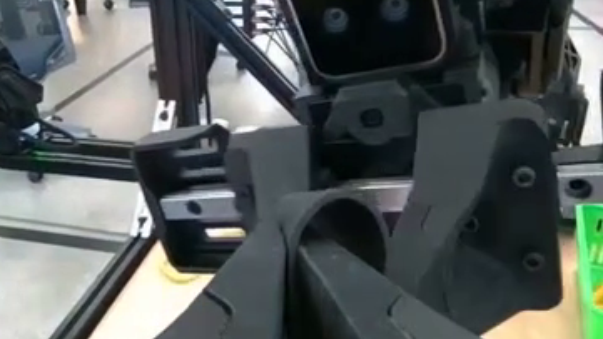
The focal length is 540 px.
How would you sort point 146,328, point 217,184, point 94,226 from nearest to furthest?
point 217,184 < point 146,328 < point 94,226

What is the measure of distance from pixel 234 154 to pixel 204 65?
1.460 feet

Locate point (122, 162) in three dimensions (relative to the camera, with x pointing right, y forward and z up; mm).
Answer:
(-220, 648, 8)

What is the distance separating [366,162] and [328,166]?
1.3cm

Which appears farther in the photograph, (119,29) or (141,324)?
(119,29)

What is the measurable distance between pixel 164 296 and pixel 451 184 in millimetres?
379

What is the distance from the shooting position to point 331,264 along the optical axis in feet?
0.285

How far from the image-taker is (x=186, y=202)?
7.76 inches

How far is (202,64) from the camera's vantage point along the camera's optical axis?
58.7cm

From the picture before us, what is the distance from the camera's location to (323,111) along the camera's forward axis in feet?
0.604

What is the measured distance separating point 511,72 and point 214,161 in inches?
6.43

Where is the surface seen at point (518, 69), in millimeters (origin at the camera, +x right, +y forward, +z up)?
(104, 276, 49)

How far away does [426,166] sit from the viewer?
144 millimetres

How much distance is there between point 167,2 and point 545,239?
0.468 metres

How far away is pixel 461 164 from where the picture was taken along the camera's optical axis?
13.9 cm

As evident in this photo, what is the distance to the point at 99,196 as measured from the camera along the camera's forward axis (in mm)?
2190

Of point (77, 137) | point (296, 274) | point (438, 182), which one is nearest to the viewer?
point (296, 274)

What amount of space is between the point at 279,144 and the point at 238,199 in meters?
0.024

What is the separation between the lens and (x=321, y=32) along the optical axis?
0.176 m

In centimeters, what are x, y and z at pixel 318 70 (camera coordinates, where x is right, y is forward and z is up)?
(0.5, 18.5, 3.3)

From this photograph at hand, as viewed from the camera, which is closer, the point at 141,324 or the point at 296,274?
the point at 296,274

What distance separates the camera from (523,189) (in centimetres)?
14.4

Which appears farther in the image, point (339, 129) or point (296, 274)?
point (339, 129)
